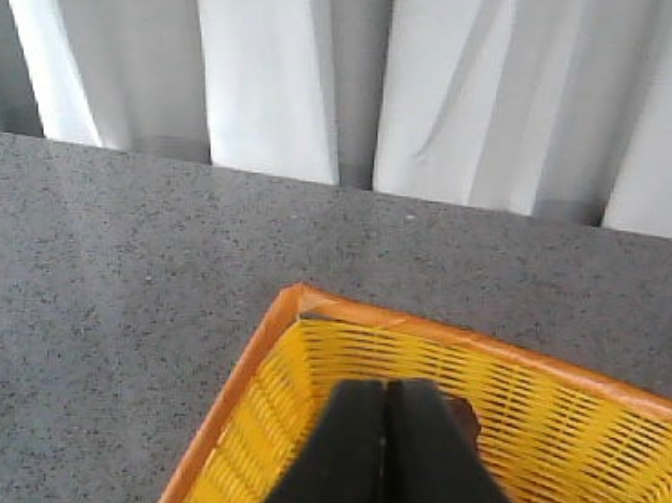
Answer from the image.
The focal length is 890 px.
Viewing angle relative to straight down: 38°
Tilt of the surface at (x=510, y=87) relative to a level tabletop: 89°
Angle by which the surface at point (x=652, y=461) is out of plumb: 25°
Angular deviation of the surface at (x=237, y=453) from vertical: 23°
